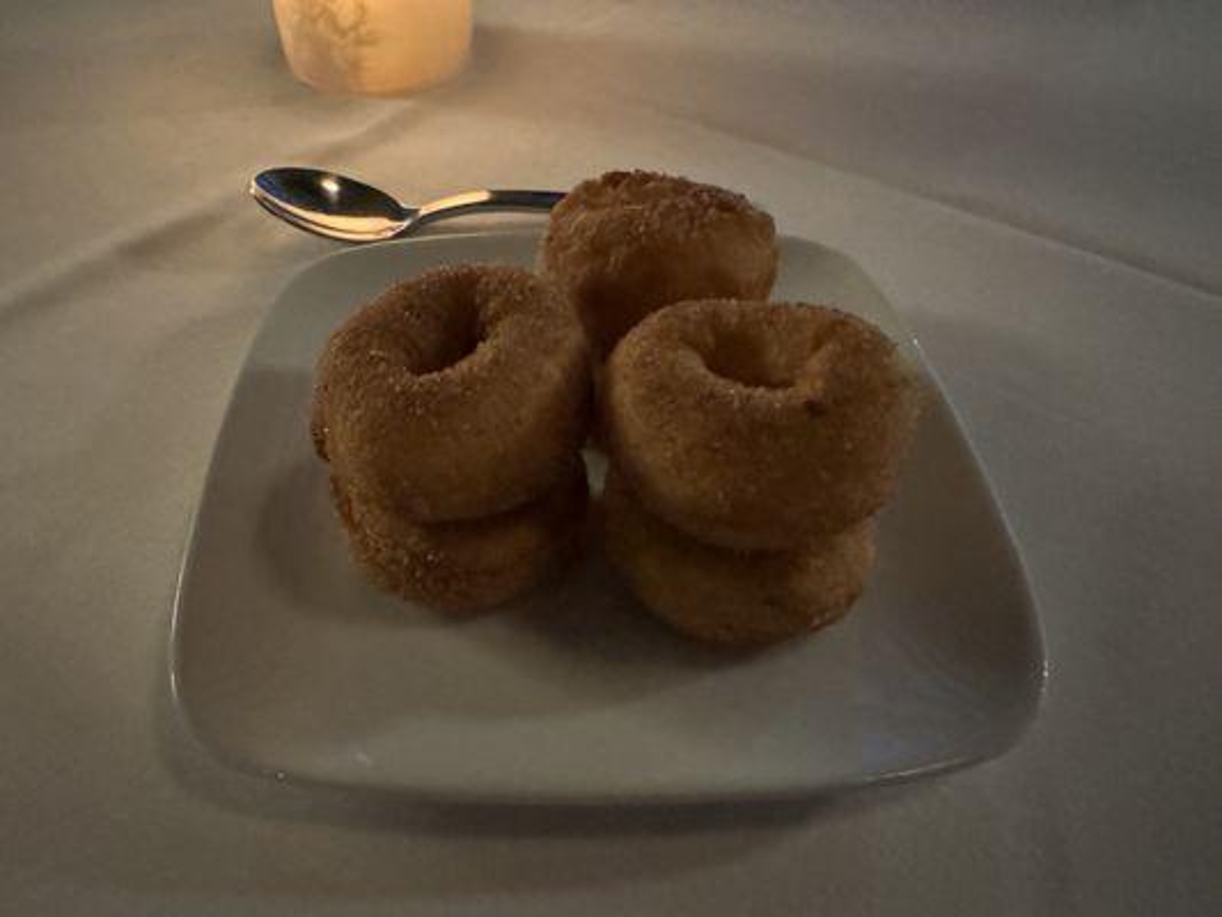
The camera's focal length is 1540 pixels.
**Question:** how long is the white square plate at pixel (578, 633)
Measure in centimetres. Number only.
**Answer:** 17.8

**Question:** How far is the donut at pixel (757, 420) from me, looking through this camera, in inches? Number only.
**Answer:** 12.2

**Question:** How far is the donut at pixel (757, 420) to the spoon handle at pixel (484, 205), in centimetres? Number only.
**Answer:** 20.4

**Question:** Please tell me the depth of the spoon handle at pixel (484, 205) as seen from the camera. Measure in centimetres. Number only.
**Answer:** 48.7

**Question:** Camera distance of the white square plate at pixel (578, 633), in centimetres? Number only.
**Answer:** 33.0

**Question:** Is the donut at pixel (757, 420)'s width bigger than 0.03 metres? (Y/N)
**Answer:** Y

